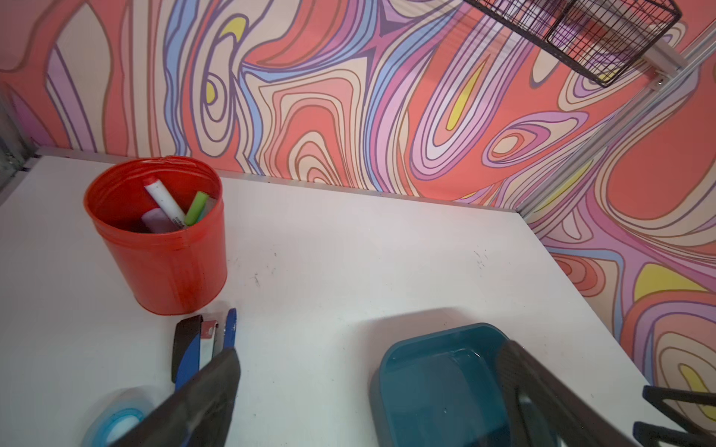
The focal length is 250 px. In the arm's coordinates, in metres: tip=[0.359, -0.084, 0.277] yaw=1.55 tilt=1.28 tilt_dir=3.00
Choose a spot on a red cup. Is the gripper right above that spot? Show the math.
Red cup: pixel (172, 266)
Where the gripper would land: (265, 441)
Gap right in the picture ≈ -0.130 m
Gap up in the picture ≈ 0.110 m
Picture right, in the arm's axes = (cos(yaw), sin(yaw)) = (cos(1.55), sin(1.55)) = (0.021, 1.000)
Picture up, in the arm's axes = (-sin(yaw), cos(yaw)) = (-1.000, 0.021)
Move = gap right × picture right + gap up × picture up = -0.130 × (0.021, 1.000) + 0.110 × (-1.000, 0.021) = (-0.113, -0.128) m
Target = tip + move = (0.359, -0.084) + (-0.113, -0.128) = (0.246, -0.212) m
Distance to move = √((-0.113)² + (-0.128)²) = 0.171 m
Lined up (within 0.02 m)? 0.171 ≥ 0.02, so no
